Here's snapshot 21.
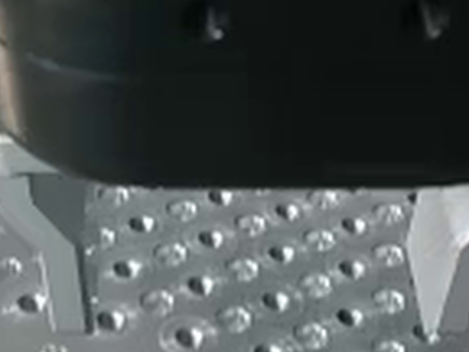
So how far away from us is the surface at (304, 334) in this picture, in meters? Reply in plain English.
About 0.25 metres.
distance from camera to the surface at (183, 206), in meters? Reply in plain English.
0.28 metres from the camera.
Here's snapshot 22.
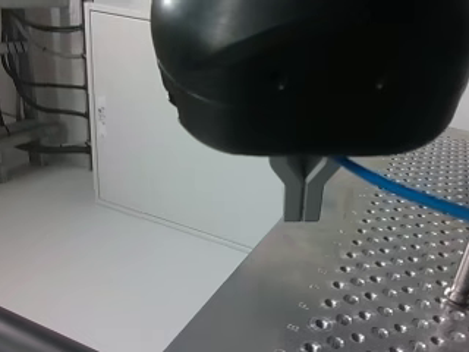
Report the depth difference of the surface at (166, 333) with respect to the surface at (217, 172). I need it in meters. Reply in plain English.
Just about -0.32 metres.
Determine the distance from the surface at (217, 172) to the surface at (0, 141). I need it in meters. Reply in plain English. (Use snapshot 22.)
Close to 0.87 metres.
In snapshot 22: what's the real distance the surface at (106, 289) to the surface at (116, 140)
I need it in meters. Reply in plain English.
~0.55 metres
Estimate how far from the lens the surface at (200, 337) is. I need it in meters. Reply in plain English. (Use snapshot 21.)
0.24 metres.
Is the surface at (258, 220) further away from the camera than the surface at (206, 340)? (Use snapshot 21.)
Yes
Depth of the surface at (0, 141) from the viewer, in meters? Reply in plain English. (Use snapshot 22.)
It's about 1.74 metres away.
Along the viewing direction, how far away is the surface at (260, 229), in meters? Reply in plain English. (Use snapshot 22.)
Depth: 1.45 metres.
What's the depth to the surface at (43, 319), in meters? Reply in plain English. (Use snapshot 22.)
The depth is 1.14 metres.
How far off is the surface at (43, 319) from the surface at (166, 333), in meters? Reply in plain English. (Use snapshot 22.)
0.31 metres
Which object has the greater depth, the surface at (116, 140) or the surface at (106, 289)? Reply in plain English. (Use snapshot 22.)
The surface at (116, 140), I'd say.
